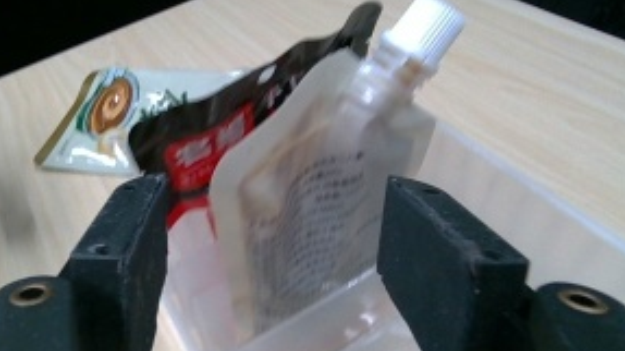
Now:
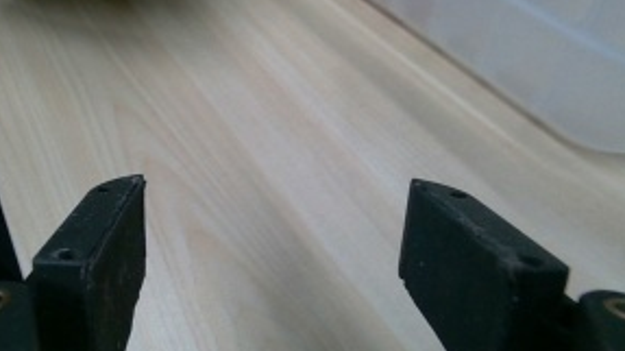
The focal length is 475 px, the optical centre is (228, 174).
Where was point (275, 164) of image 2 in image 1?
out of view
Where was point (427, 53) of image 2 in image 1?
out of view
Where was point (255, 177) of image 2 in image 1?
out of view
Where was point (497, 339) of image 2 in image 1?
on the gripper
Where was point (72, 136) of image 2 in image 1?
out of view
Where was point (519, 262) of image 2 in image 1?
on the gripper
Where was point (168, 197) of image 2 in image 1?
out of view
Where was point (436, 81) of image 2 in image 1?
out of view
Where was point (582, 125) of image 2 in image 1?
out of view
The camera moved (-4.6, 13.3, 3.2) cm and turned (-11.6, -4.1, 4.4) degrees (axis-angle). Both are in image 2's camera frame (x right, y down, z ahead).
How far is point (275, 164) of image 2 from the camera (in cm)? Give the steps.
In image 1: out of view, so can't triangulate
Depth ≈ 19.2 cm
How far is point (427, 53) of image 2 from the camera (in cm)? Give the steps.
In image 1: out of view, so can't triangulate
Depth ≈ 20.2 cm
